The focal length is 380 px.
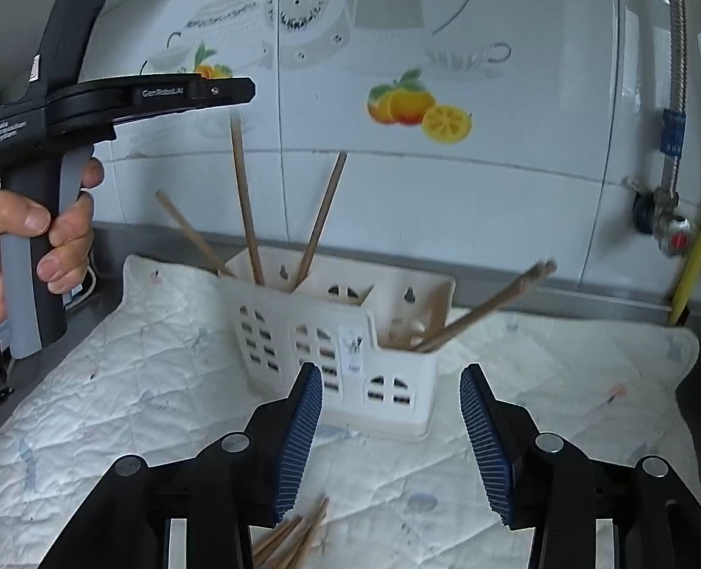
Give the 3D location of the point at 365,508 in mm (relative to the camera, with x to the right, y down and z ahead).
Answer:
(8, 179, 262)

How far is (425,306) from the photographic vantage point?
12.22 inches

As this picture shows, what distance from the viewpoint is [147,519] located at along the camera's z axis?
0.182ft

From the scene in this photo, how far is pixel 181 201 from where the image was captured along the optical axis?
1.551 ft

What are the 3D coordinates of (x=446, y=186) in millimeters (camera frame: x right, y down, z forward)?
(91, -94, 342)

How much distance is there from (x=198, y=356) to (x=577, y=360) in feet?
1.418

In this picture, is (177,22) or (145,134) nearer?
(177,22)

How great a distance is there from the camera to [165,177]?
1.519 ft

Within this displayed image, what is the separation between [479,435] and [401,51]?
32.4cm

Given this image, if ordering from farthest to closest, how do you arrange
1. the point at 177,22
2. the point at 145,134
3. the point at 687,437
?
the point at 145,134, the point at 177,22, the point at 687,437

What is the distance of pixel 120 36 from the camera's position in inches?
14.80

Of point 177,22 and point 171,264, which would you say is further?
point 171,264

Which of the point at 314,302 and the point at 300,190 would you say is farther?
the point at 300,190

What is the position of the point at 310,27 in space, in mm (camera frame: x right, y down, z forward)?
(-46, -253, 306)

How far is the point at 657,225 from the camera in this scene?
0.233 meters

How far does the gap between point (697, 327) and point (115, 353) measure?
0.708 m

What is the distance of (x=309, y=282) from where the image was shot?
1.134ft

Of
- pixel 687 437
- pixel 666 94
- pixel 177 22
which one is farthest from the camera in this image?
pixel 177 22

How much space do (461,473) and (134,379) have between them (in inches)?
14.70

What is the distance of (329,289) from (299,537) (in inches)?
8.53

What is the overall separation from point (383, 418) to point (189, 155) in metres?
0.386

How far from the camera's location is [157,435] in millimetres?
321

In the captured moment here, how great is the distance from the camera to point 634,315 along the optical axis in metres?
0.300
